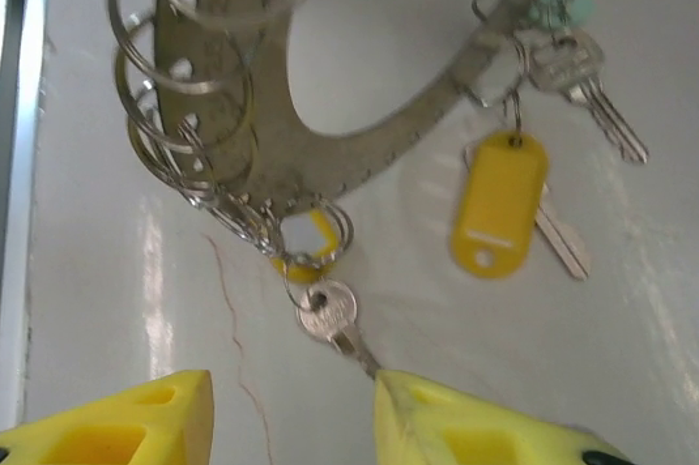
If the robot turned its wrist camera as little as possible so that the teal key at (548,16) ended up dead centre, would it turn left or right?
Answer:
right
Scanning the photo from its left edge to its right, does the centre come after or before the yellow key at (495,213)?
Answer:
before
